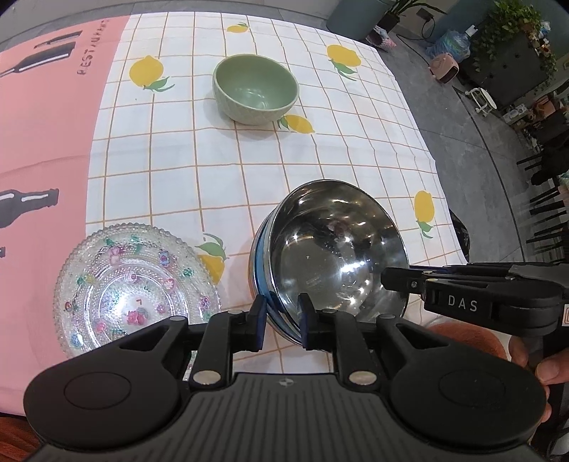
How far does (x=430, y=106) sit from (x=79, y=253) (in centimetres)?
172.0

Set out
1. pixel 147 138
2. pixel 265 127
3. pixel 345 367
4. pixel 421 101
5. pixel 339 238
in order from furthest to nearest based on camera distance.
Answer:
pixel 421 101
pixel 265 127
pixel 147 138
pixel 339 238
pixel 345 367

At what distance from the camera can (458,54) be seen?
1392mm

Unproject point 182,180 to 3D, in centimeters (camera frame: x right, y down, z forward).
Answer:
(-10.3, -5.7, 25.0)

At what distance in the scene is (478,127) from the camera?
1.545m

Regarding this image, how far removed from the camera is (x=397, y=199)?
0.352 m

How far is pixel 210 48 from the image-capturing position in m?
0.311

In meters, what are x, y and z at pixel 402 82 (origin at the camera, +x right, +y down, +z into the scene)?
(0.677, -0.890, 1.232)

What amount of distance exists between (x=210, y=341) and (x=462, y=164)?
1.619 metres

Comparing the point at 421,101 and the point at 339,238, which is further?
the point at 421,101

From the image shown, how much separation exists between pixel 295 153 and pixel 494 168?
6.413 ft

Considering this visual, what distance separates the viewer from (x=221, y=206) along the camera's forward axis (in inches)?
10.12

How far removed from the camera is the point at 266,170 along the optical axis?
28.7 centimetres

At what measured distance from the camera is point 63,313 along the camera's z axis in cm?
16.4

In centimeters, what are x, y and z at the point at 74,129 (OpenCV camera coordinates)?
(-24.2, -12.4, 21.4)

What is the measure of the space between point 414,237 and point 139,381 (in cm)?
36.9

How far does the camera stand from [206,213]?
0.820 ft

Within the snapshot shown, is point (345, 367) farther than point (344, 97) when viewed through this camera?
No

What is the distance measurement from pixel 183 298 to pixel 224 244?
0.065 m

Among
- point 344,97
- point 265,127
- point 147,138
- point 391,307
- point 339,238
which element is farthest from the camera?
point 344,97

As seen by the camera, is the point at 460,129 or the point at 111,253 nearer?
the point at 111,253

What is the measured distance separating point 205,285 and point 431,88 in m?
1.899

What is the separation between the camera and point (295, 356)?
24.1 centimetres
